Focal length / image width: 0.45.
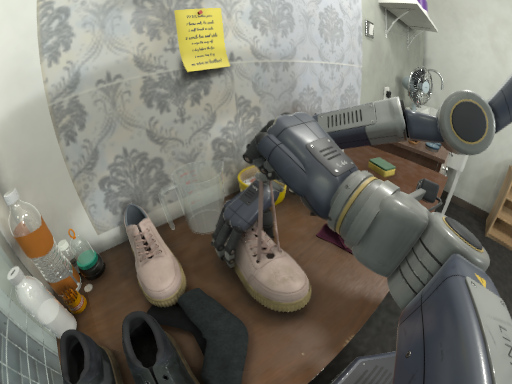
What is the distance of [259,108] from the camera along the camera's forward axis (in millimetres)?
627

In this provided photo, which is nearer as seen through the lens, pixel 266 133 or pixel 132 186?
pixel 266 133

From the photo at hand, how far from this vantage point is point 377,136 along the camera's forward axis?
30.9 cm

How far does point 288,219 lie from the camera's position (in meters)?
0.570

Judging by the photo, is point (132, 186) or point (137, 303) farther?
point (132, 186)

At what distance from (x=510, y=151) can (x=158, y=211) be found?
2.598 m

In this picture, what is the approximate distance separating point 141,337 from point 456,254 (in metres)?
0.415

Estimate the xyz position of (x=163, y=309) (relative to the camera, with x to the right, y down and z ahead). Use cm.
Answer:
(-16.6, 21.1, 35.0)

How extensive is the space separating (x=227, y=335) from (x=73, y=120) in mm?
488

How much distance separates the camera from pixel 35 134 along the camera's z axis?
291mm

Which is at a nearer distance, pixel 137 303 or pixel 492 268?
pixel 137 303

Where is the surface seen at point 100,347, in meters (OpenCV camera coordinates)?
(-0.249, 0.249, 0.244)

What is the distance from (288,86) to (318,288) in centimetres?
57.9

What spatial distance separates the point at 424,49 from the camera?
142.5cm

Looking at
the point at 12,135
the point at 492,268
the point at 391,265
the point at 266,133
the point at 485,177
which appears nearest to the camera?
the point at 391,265

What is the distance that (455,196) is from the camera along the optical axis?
5.563 ft

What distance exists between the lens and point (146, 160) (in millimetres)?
482

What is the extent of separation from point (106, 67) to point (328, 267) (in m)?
0.607

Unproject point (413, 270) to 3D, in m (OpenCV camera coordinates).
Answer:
(0.109, 0.055, 0.126)

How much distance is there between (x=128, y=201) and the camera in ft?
1.602

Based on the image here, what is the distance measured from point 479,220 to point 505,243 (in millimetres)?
400

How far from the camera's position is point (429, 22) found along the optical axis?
83.1 cm

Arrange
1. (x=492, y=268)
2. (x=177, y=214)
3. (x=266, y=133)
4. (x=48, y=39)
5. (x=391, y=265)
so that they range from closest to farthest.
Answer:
(x=391, y=265), (x=266, y=133), (x=48, y=39), (x=177, y=214), (x=492, y=268)
